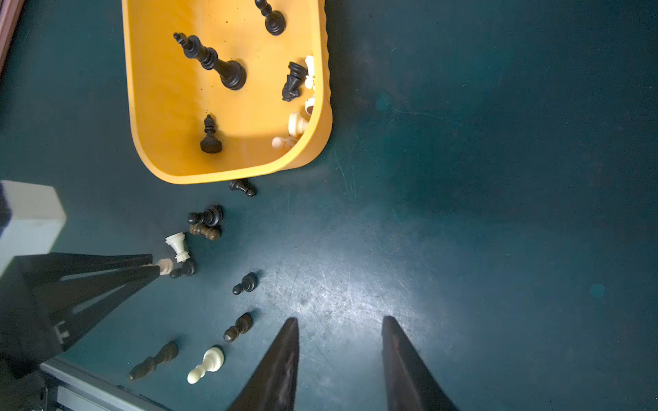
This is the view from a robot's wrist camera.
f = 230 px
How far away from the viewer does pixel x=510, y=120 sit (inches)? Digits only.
7.3
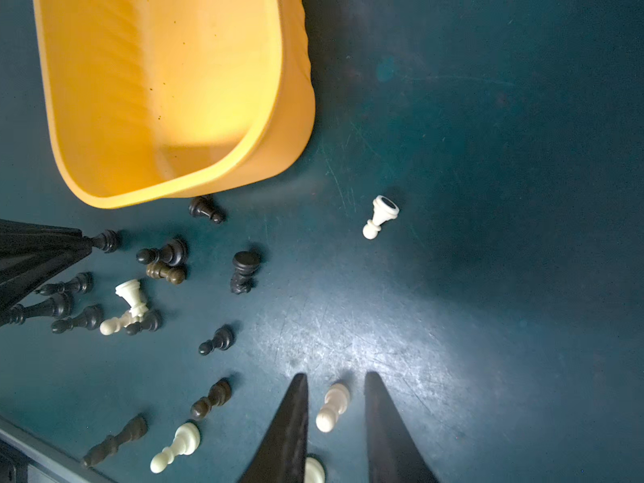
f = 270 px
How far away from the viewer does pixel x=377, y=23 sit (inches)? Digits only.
6.5
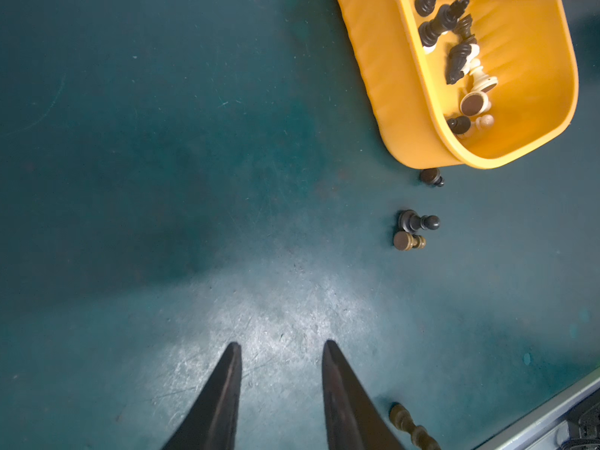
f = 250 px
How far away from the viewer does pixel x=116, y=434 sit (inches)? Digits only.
5.7
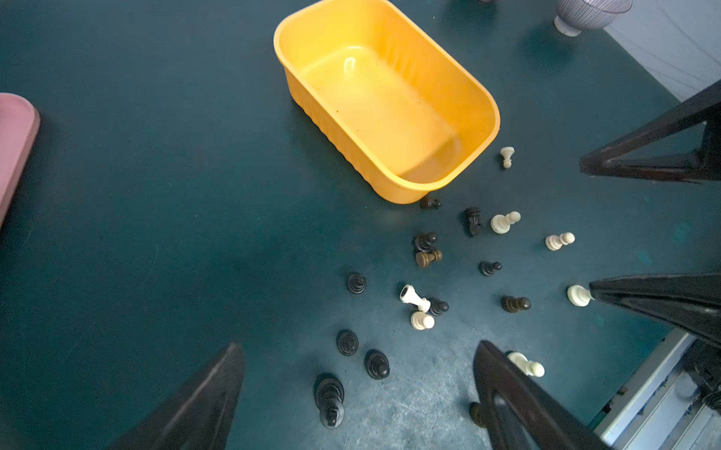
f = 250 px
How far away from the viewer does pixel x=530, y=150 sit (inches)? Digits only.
13.5
